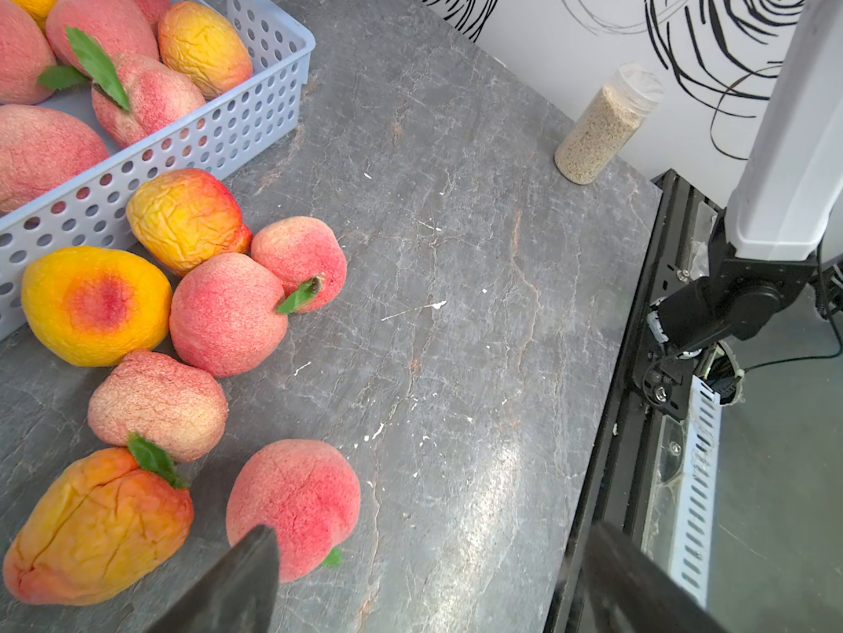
(1) Which way do you tap the orange peach near column 96, row 295, right or left in this view, to close the gap between it and the pink peach near column 297, row 486?
A: right
B: left
Solution: A: right
(2) Plotting raw top-origin pixel (x, y) centers on a standard y-up chart, which point sits nearer the chart's top, the orange peach near column 96, row 295 or the pink peach near column 297, row 486?
A: the pink peach
B: the orange peach
Solution: A: the pink peach
(3) With the camera turned upside down around its lens axis, which side of the pink peach near column 297, row 486 would the orange peach near column 96, row 295 be on, right or left?
A: right
B: left
Solution: A: right
